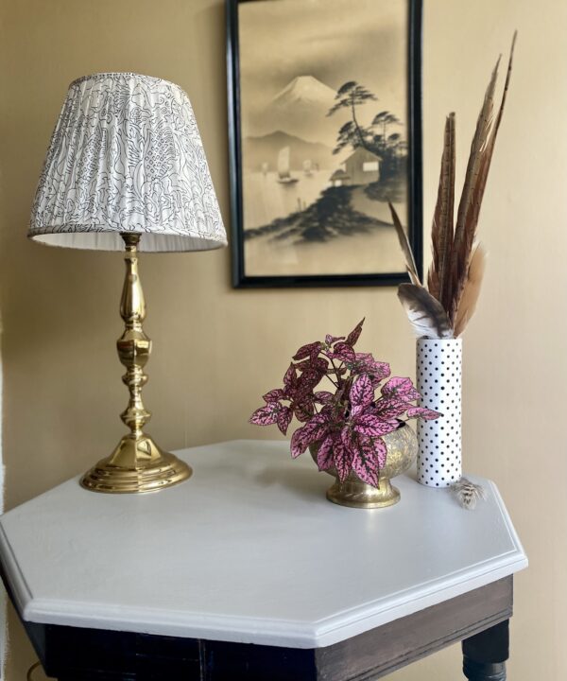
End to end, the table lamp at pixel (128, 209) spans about 456 mm.
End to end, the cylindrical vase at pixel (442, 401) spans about 169 mm.
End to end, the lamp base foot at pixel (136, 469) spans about 123 mm.
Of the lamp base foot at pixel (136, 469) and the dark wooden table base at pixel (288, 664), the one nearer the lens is the dark wooden table base.
